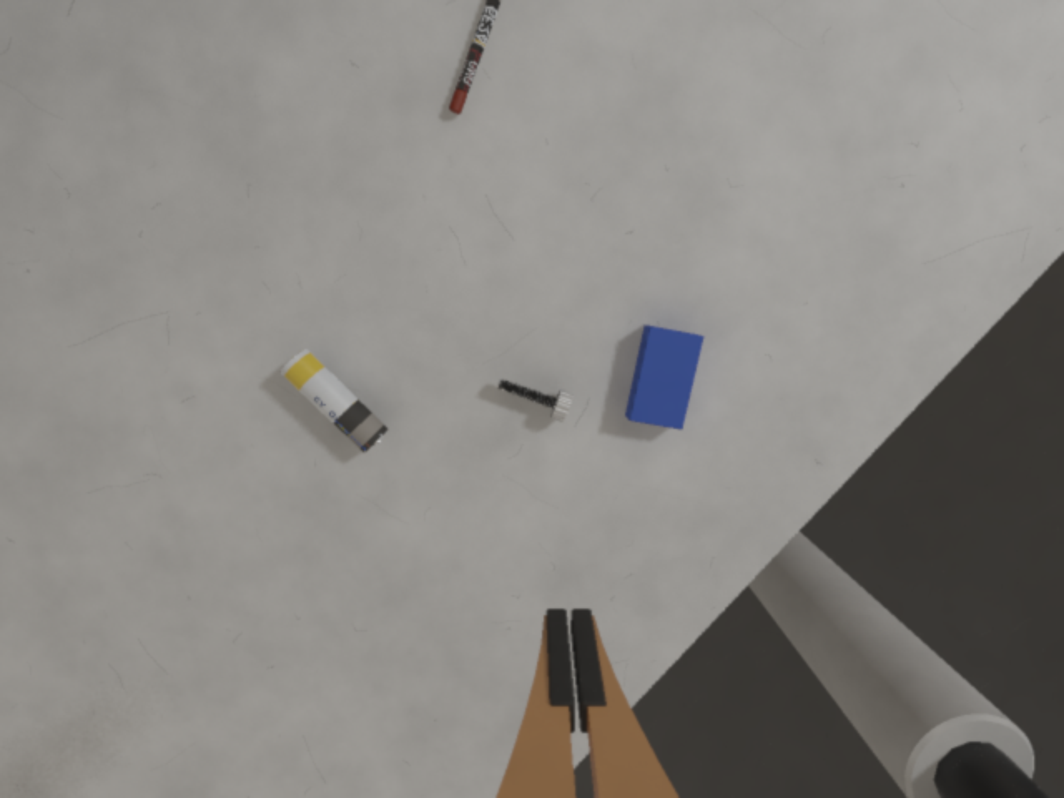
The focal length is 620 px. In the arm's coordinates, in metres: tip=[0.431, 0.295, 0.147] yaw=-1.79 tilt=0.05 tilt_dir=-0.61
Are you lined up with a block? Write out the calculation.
Block: at (664, 376)
Spot straight below the gripper: (542, 429)
Offset right in the picture ≈ 0.073 m
Offset up in the picture ≈ 0.037 m
Picture right, in the arm's axes = (cos(yaw), sin(yaw)) = (cos(-1.79), sin(-1.79)) = (-0.217, -0.976)
Picture up, in the arm's axes = (-sin(yaw), cos(yaw)) = (0.976, -0.217)
Move = offset right × picture right + offset up × picture up = 0.073 × (-0.217, -0.976) + 0.037 × (0.976, -0.217) = (0.020, -0.079) m
Goal = tip + move = (0.431, 0.295) + (0.020, -0.079) = (0.451, 0.216) m
Distance to move = √(0.020² + (-0.079)²) = 0.081 m
Lined up (within 0.02 m)? 0.081 ≥ 0.02, so no
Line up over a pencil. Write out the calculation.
Pencil: at (474, 55)
Spot straight below the gripper: (542, 429)
Offset right in the picture ≈ -0.040 m
Offset up in the picture ≈ 0.217 m
Picture right, in the arm's axes = (cos(yaw), sin(yaw)) = (cos(-1.79), sin(-1.79)) = (-0.217, -0.976)
Picture up, in the arm's axes = (-sin(yaw), cos(yaw)) = (0.976, -0.217)
Move = offset right × picture right + offset up × picture up = -0.040 × (-0.217, -0.976) + 0.217 × (0.976, -0.217) = (0.220, -0.008) m
Goal = tip + move = (0.431, 0.295) + (0.220, -0.008) = (0.651, 0.287) m
Distance to move = √(0.220² + (-0.008)²) = 0.220 m
Lined up before the move (within 0.02 m)? 0.220 ≥ 0.02, so no
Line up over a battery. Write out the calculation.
Battery: at (334, 399)
Spot straight below the gripper: (542, 429)
Offset right in the picture ≈ -0.125 m
Offset up in the picture ≈ 0.022 m
Picture right, in the arm's axes = (cos(yaw), sin(yaw)) = (cos(-1.79), sin(-1.79)) = (-0.217, -0.976)
Picture up, in the arm's axes = (-sin(yaw), cos(yaw)) = (0.976, -0.217)
Move = offset right × picture right + offset up × picture up = -0.125 × (-0.217, -0.976) + 0.022 × (0.976, -0.217) = (0.049, 0.117) m
Goal = tip + move = (0.431, 0.295) + (0.049, 0.117) = (0.480, 0.412) m
Distance to move = √(0.049² + 0.117²) = 0.127 m
Lined up before the move (within 0.02 m)? 0.127 ≥ 0.02, so no
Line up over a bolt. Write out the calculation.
Bolt: at (541, 398)
Spot straight below the gripper: (542, 429)
Offset right in the picture ≈ -0.001 m
Offset up in the picture ≈ 0.022 m
Picture right, in the arm's axes = (cos(yaw), sin(yaw)) = (cos(-1.79), sin(-1.79)) = (-0.217, -0.976)
Picture up, in the arm's axes = (-sin(yaw), cos(yaw)) = (0.976, -0.217)
Move = offset right × picture right + offset up × picture up = -0.001 × (-0.217, -0.976) + 0.022 × (0.976, -0.217) = (0.022, -0.004) m
Goal = tip + move = (0.431, 0.295) + (0.022, -0.004) = (0.453, 0.291) m
Distance to move = √(0.022² + (-0.004)²) = 0.022 m
Lined up before the move (within 0.02 m)? 0.022 ≥ 0.02, so no
